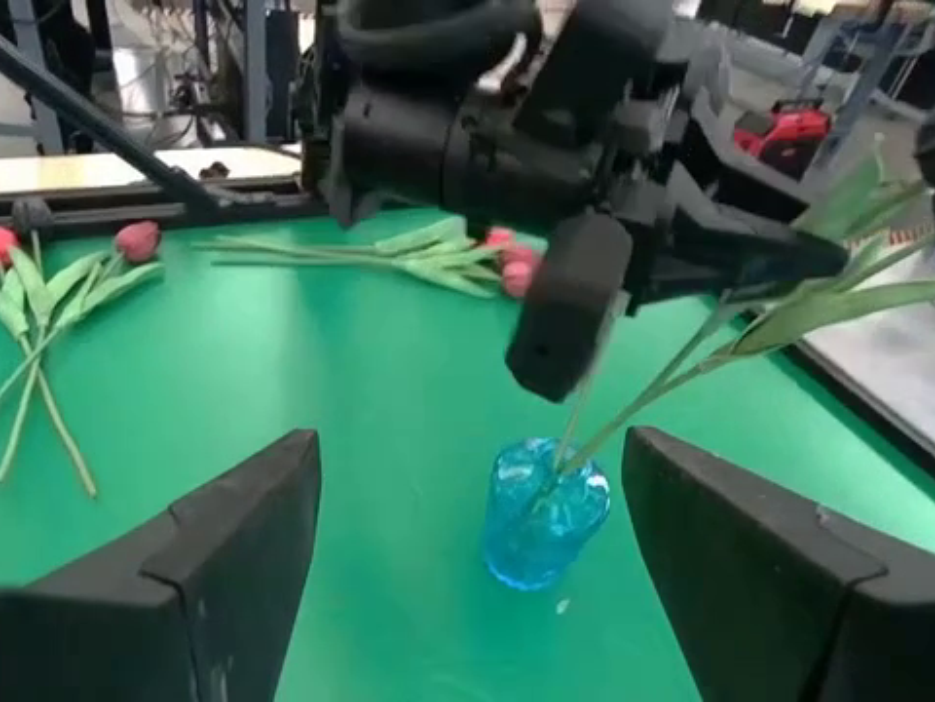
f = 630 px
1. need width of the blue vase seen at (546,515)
~6.4 centimetres
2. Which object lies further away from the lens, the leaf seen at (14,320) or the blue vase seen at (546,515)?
the leaf
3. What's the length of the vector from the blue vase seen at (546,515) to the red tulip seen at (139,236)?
~46.0 centimetres
